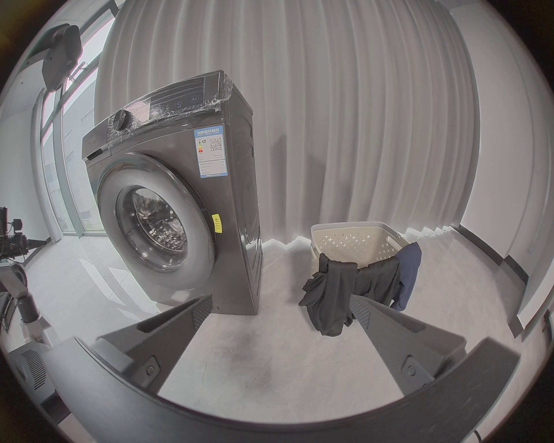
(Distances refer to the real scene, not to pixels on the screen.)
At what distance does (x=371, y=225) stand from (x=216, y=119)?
708 millimetres

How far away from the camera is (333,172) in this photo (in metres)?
0.843

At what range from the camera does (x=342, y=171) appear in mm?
864

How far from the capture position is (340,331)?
42.5 centimetres

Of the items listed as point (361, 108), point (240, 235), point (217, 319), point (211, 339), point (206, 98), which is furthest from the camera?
point (361, 108)

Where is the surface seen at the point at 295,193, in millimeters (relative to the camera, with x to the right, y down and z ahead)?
(110, -171, 925)

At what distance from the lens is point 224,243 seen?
0.402m

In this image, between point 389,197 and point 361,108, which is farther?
point 389,197

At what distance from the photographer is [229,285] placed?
485mm

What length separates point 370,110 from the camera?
26.51 inches

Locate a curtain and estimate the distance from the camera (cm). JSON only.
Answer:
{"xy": [358, 115], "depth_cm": 66.5}

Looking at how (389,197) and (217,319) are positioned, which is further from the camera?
(389,197)

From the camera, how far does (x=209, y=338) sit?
0.493 metres

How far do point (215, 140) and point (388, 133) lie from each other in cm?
99.8

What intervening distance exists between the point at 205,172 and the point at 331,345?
71.8cm

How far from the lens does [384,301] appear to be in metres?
0.422

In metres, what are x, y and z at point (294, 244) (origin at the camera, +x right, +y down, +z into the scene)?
(0.126, 0.170, 1.084)

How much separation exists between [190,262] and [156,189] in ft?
0.746
